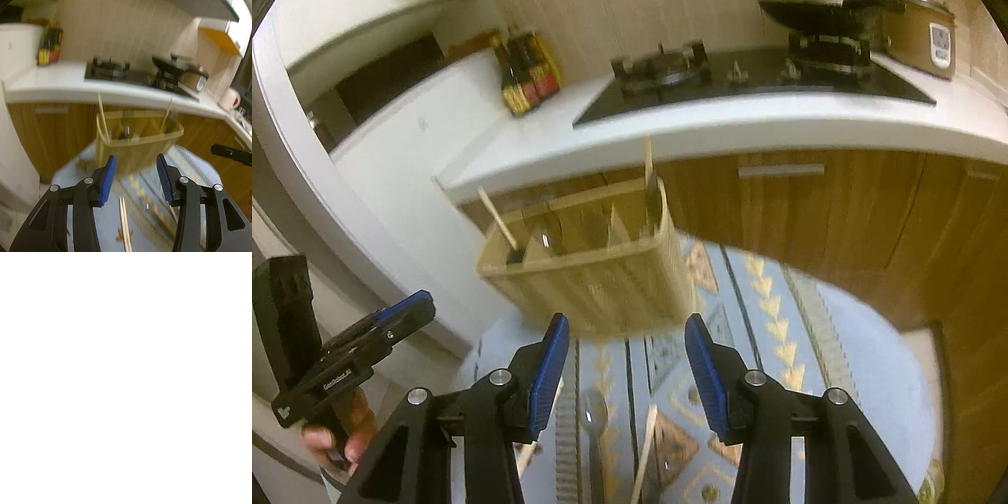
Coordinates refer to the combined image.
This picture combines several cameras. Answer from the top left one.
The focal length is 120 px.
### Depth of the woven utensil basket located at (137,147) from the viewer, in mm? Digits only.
208

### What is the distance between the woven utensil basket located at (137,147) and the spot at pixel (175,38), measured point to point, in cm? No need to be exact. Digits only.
113

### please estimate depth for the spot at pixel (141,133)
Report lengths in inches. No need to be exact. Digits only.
12

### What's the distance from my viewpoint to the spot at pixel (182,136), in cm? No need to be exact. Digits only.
78

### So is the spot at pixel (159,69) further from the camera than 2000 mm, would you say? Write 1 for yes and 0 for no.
0

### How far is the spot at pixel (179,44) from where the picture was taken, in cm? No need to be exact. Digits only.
86

